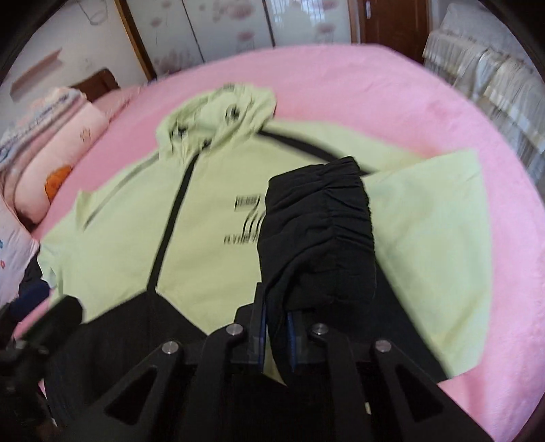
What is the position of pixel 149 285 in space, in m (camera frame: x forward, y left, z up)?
(0.191, 0.132, -0.056)

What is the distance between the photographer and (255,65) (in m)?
0.644

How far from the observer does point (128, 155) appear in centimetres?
40.6

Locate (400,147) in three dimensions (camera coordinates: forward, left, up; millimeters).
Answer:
(234, -180, 121)

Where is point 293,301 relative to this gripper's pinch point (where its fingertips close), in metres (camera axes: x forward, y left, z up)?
(-0.035, -0.009, 0.005)

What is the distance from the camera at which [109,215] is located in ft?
0.877

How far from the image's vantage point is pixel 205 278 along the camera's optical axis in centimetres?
18.5

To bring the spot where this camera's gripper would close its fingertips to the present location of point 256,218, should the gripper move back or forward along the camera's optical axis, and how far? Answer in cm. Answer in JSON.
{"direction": "forward", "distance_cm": 8.2}

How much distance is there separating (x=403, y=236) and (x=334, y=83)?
43.6 cm

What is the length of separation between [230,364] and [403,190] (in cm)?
21.3

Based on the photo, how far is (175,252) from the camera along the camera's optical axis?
20.8 centimetres

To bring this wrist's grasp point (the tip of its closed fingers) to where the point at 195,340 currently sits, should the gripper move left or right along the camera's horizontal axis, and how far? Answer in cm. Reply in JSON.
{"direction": "left", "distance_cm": 6.7}

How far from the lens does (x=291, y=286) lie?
0.318 feet

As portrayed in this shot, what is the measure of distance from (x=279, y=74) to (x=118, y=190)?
554 millimetres

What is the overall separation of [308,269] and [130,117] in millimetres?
1012

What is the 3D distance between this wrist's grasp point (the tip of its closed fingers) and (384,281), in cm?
9.0

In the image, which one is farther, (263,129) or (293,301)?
(263,129)

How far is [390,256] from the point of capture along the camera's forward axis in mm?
155

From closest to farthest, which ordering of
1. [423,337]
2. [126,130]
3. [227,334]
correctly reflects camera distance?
1. [227,334]
2. [423,337]
3. [126,130]

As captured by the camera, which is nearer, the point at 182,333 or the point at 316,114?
the point at 182,333

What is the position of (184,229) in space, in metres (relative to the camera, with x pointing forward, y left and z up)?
(0.222, 0.100, 0.005)

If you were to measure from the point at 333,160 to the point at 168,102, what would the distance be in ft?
2.347

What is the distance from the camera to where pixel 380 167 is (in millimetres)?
212

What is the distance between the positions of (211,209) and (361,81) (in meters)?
0.496

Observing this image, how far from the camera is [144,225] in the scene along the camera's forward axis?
23.8 centimetres

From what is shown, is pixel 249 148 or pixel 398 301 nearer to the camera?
pixel 398 301

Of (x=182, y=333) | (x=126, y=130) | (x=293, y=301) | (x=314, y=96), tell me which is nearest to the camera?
(x=293, y=301)
